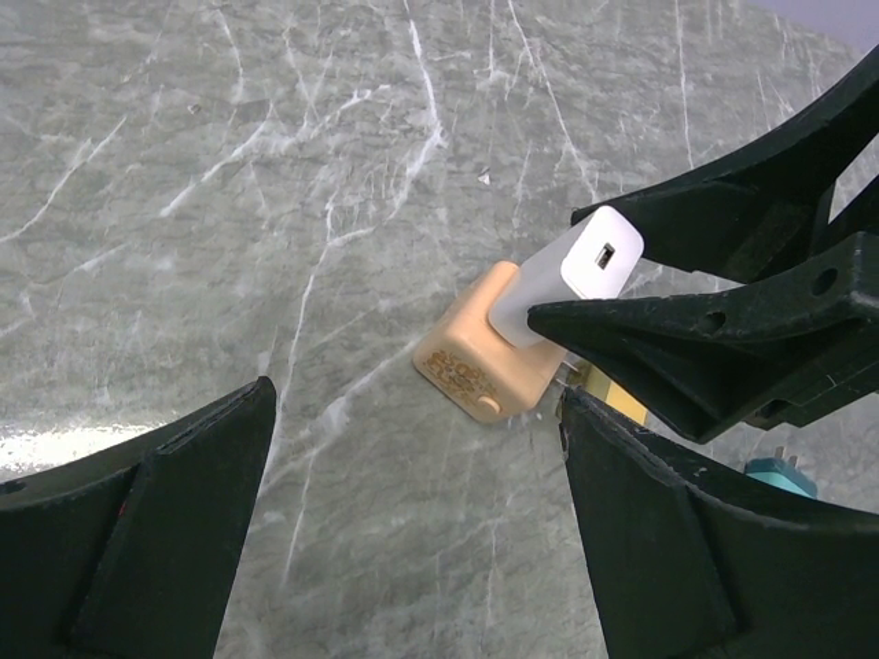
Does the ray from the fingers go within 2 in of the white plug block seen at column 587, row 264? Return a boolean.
False
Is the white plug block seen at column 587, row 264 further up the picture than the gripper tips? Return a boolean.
True.
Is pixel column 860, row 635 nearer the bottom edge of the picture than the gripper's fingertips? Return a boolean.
True.
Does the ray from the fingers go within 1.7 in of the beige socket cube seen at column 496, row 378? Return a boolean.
False
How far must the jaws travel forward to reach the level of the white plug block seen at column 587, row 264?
7 cm.
